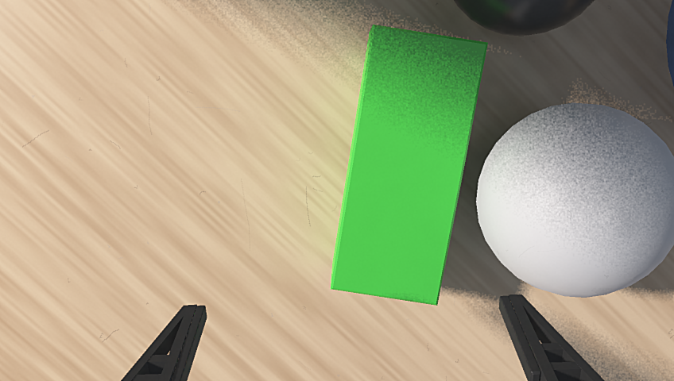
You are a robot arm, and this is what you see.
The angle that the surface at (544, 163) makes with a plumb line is 40°.
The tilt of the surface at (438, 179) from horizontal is 0°.
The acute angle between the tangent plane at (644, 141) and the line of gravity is 40°.
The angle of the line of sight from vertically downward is 10°.
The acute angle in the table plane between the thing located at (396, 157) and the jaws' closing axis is 79°.
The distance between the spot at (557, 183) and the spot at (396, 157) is 0.05 meters.
